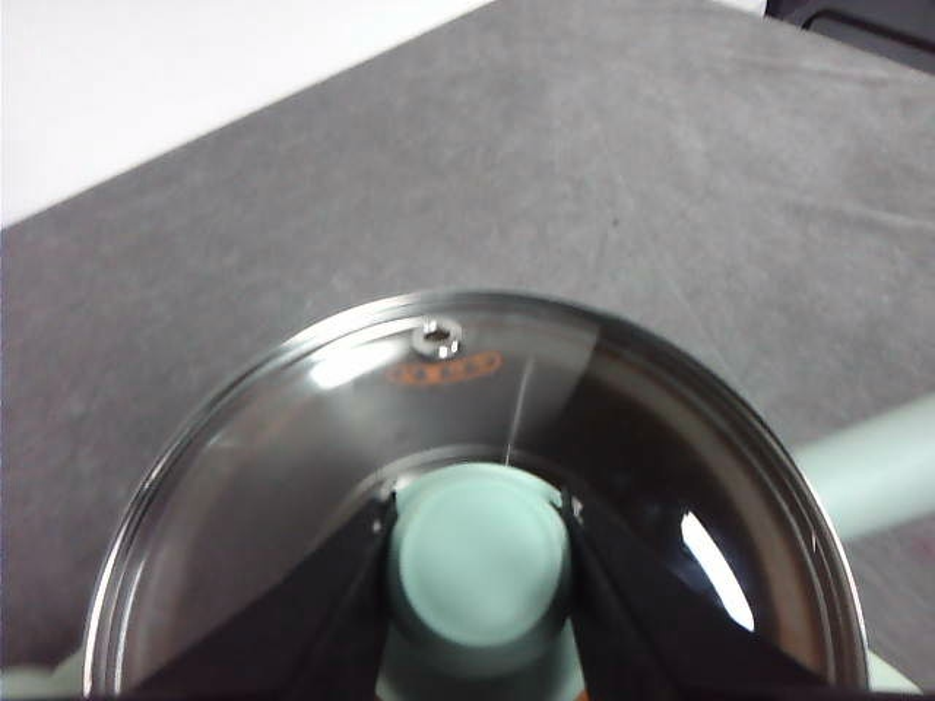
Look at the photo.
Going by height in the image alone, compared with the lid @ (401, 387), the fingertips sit lower.
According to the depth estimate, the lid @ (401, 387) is 20 cm from the camera.
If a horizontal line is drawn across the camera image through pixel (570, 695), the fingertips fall above it.
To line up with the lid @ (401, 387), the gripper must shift left.
